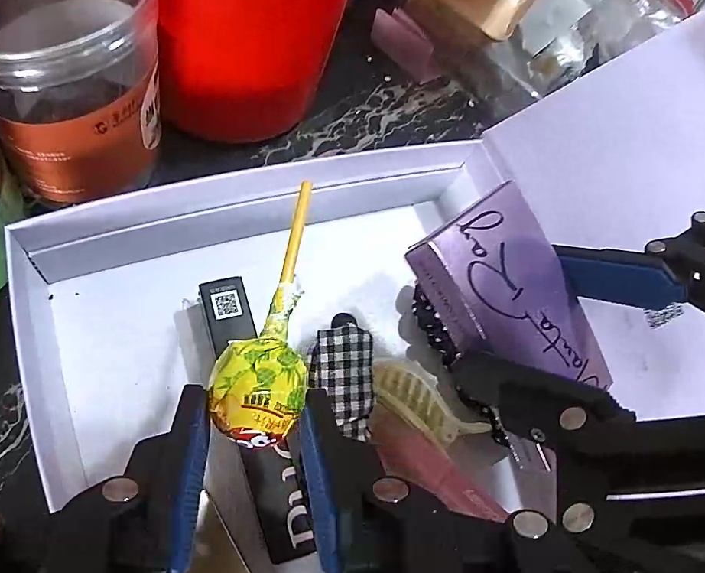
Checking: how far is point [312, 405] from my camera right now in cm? Estimated at 11.0 centimeters.
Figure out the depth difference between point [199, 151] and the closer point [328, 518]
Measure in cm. My estimate is 16.0 centimeters.
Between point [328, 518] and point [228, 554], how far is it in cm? Best guess: 8.8 centimeters.
